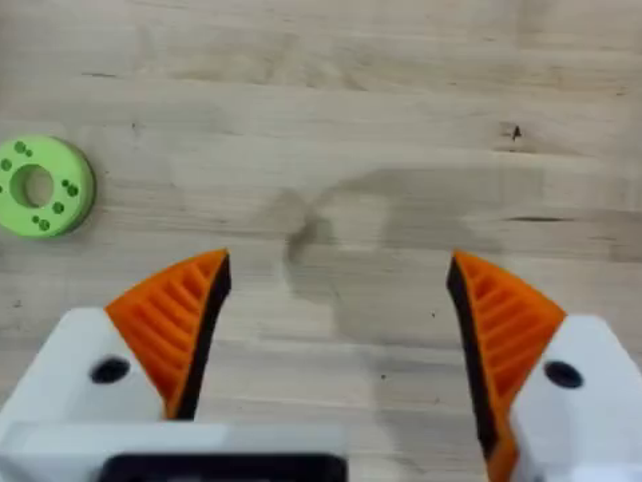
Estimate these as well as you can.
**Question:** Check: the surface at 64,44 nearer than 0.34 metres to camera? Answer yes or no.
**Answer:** no

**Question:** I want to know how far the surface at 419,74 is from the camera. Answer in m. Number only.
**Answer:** 0.427

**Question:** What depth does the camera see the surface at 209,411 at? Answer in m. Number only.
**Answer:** 0.445

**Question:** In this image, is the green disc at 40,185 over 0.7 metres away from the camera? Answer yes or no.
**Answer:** no

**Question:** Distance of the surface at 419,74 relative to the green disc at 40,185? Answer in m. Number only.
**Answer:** 0.349

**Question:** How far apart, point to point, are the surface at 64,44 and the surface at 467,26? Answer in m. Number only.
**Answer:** 0.355

